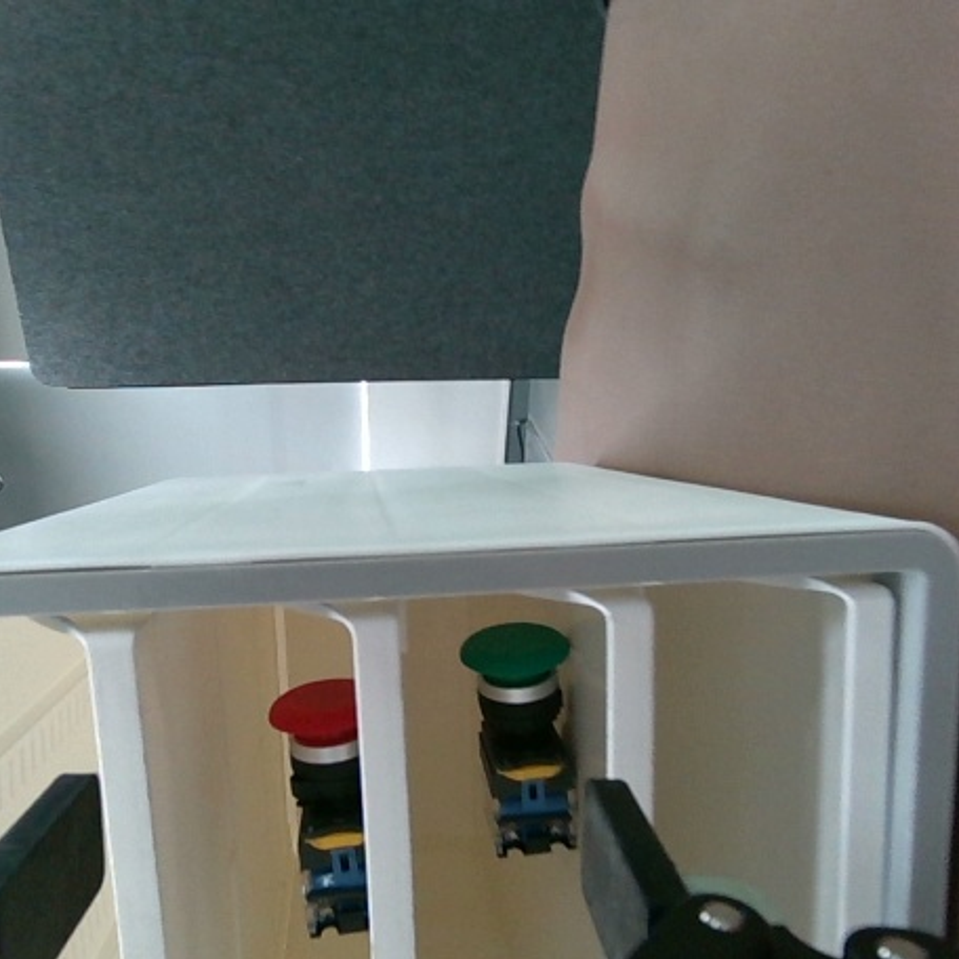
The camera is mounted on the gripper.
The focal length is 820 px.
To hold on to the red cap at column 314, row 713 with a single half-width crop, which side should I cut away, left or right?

Right.

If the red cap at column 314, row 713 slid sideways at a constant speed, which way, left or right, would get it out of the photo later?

Right.

